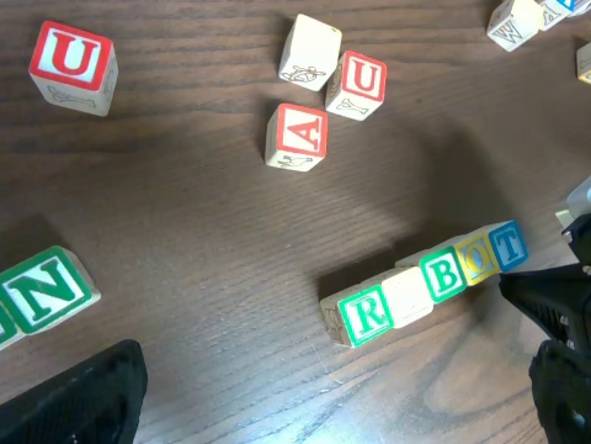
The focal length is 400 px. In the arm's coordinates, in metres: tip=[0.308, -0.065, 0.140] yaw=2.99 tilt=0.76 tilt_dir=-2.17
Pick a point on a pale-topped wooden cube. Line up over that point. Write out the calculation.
Pale-topped wooden cube: pixel (312, 48)
Where the gripper would land: (232, 331)
Error right in the picture ≈ 0.032 m
Error up in the picture ≈ 0.169 m
Picture right, in the arm's axes = (cos(yaw), sin(yaw)) = (cos(2.99), sin(2.99)) = (-0.989, 0.151)
Picture up, in the arm's axes = (-sin(yaw), cos(yaw)) = (-0.151, -0.989)
Move = error right × picture right + error up × picture up = 0.032 × (-0.989, 0.151) + 0.169 × (-0.151, -0.989) = (-0.057, -0.162) m
Target = tip + move = (0.308, -0.065) + (-0.057, -0.162) = (0.251, -0.227) m
Length of the move = √((-0.057)² + (-0.162)²) = 0.172 m
Lined up already (within 0.02 m)? 0.172 ≥ 0.02, so no
